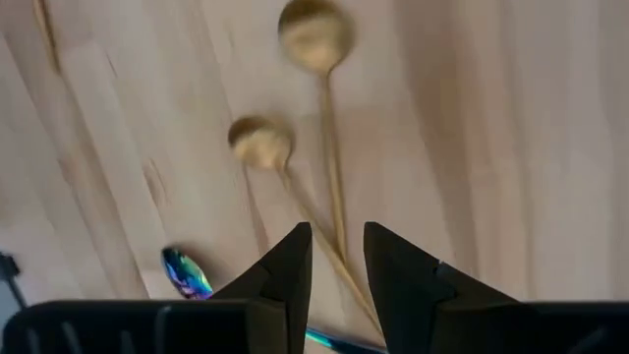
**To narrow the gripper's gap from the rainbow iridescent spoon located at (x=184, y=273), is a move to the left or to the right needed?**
left

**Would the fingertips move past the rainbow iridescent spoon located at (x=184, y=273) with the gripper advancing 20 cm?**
Yes

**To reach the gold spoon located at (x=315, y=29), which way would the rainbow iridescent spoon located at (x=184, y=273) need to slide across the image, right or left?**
right

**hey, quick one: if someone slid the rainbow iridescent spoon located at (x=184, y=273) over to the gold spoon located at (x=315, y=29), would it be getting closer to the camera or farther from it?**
closer

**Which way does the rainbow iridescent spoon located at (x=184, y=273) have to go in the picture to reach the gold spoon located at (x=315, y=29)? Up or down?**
up

